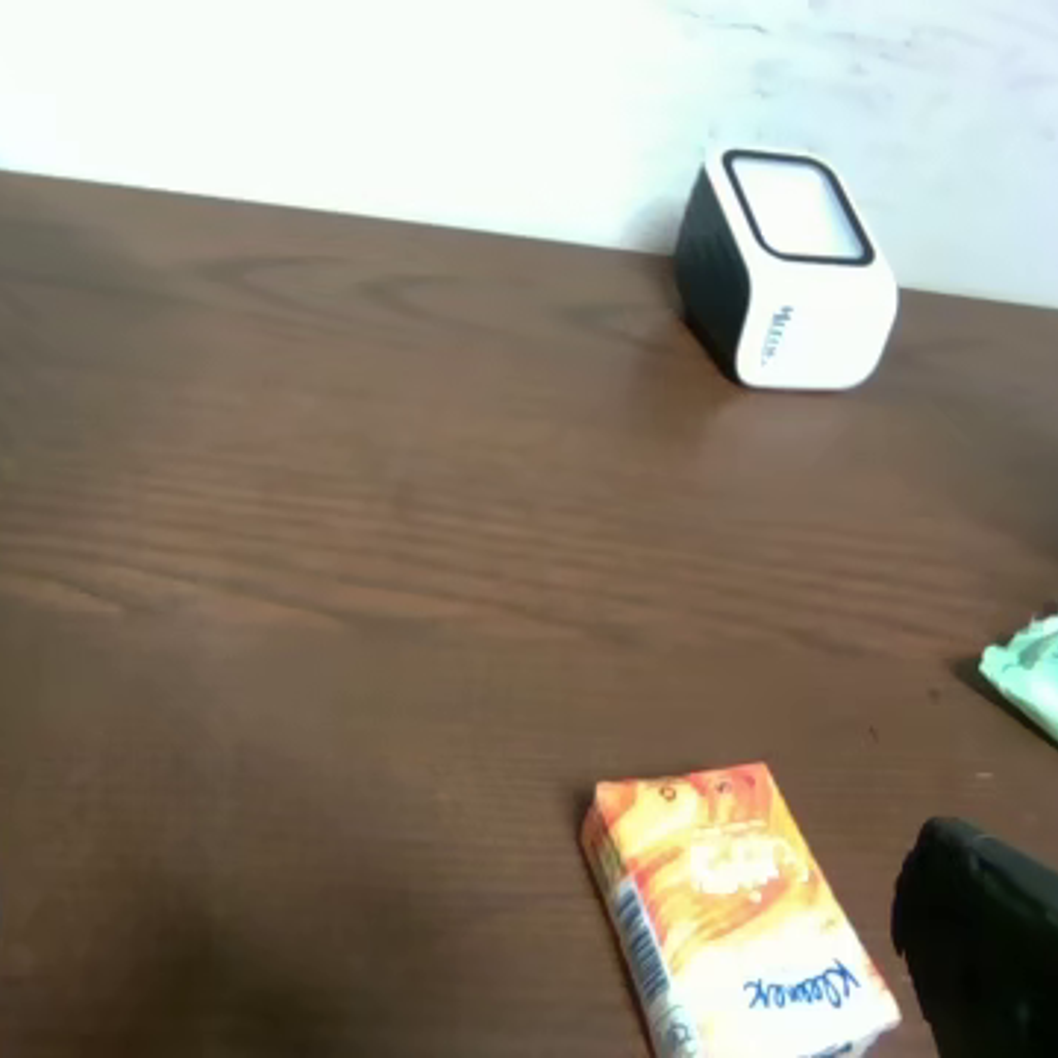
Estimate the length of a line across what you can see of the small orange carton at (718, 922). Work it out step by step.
Physical size ≈ 5.5 cm
Edge pixels: (627, 954), (827, 885)
Size in the image = √((827 - 627)² + (954 - 885)²) = 212 px
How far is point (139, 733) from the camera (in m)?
0.280
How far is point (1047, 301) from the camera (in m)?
0.682
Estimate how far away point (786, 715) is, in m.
0.331
